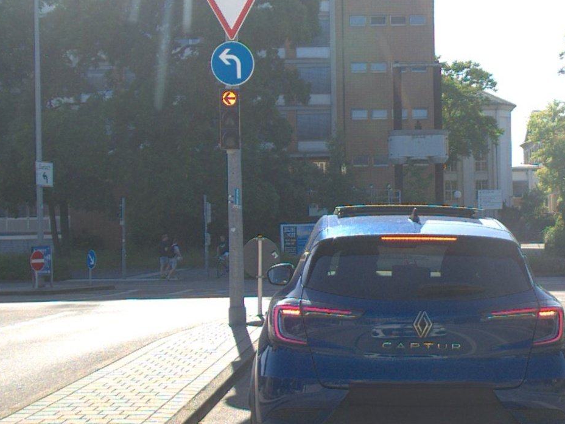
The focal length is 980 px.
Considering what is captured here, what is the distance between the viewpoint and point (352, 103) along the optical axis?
7952 cm

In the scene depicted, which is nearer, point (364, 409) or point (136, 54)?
point (364, 409)

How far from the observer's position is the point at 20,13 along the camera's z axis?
51.9 meters

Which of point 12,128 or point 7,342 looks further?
point 12,128

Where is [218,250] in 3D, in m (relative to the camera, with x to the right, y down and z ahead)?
(-3.28, 1.93, 51.90)

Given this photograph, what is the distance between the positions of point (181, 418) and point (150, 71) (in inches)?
1794

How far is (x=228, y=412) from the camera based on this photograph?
801 centimetres

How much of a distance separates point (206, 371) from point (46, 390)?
1.45 meters

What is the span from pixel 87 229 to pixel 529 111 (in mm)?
34877

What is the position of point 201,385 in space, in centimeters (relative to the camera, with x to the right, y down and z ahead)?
(-69, 144, 871)

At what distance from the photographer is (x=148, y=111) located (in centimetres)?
5197

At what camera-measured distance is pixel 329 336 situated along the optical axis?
4.89m

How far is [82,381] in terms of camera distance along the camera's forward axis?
29.7ft

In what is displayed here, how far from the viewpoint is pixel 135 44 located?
172 ft

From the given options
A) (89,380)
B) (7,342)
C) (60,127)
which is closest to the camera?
(89,380)

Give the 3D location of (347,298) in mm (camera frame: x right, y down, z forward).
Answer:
(328, 415, 4938)

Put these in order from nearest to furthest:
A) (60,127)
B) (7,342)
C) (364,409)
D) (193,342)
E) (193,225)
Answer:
(364,409) < (193,342) < (7,342) < (60,127) < (193,225)

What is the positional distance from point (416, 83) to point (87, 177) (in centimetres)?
3461

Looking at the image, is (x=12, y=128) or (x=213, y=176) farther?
(x=213, y=176)

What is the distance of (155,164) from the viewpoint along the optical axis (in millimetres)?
52152

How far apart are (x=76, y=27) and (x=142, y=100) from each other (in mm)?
4647

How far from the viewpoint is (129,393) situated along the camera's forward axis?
8352 millimetres

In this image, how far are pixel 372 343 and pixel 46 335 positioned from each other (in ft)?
36.4
